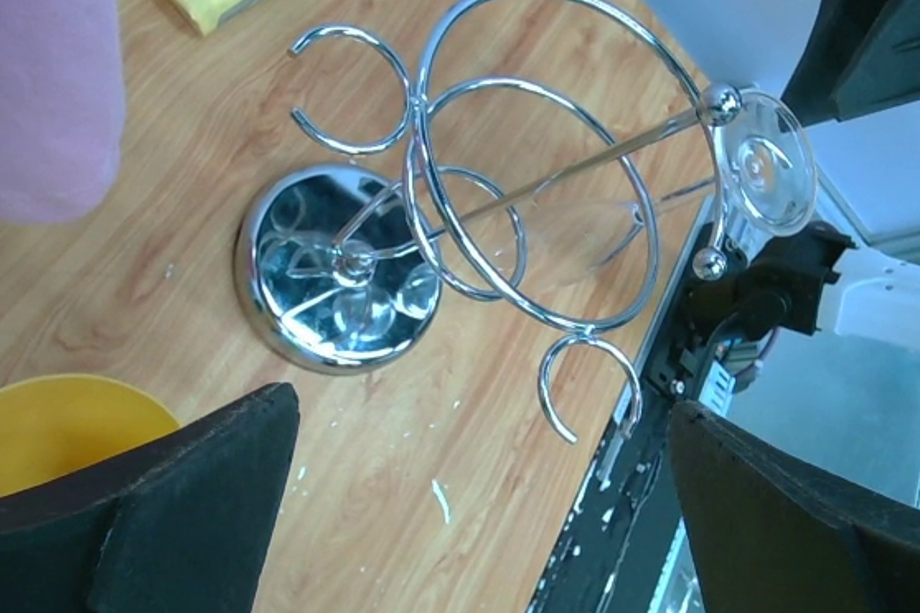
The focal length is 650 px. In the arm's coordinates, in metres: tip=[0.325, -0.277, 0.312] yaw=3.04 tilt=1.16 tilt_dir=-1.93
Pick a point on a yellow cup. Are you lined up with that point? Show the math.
Yellow cup: at (40, 429)
Spot straight below the gripper: (239, 434)
Offset right in the picture ≈ -0.097 m
Offset up in the picture ≈ -0.005 m
Picture right, in the arm's axes = (cos(yaw), sin(yaw)) = (cos(3.04), sin(3.04)) = (-0.995, 0.101)
Picture up, in the arm's axes = (-sin(yaw), cos(yaw)) = (-0.101, -0.995)
Move = offset right × picture right + offset up × picture up = -0.097 × (-0.995, 0.101) + (-0.005) × (-0.101, -0.995) = (0.097, -0.005) m
Goal = tip + move = (0.325, -0.277) + (0.097, -0.005) = (0.422, -0.282) m
Length of the move = √(0.097² + (-0.005)²) = 0.097 m
Lined up (within 0.02 m)? 0.097 ≥ 0.02, so no
